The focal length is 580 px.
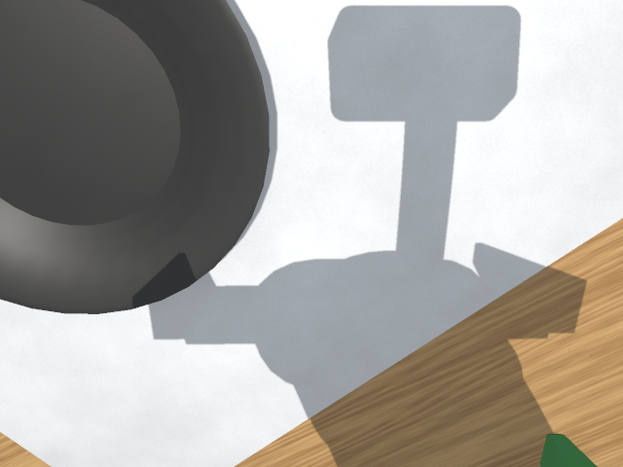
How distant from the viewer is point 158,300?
0.24 m

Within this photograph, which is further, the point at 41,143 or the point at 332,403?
the point at 332,403

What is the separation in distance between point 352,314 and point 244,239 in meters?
0.06

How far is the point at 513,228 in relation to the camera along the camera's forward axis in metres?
0.25

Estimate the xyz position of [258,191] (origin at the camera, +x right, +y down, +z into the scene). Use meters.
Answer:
(-0.020, -0.016, 0.221)

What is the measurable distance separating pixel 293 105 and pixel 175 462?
0.20 meters

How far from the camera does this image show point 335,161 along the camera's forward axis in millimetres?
234

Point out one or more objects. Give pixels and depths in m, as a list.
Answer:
- plate (124,149): 0.227 m

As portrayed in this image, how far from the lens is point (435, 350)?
281 millimetres

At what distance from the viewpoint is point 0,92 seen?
217 millimetres

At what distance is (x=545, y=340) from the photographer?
0.28m

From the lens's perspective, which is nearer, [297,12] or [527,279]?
[297,12]

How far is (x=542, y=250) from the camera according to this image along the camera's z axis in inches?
9.97

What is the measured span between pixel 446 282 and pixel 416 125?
74mm

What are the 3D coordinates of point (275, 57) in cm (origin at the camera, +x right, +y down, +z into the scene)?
(-1.3, -6.5, 21.6)

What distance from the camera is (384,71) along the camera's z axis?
0.22 m

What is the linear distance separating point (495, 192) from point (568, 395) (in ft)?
0.41

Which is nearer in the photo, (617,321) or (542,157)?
(542,157)
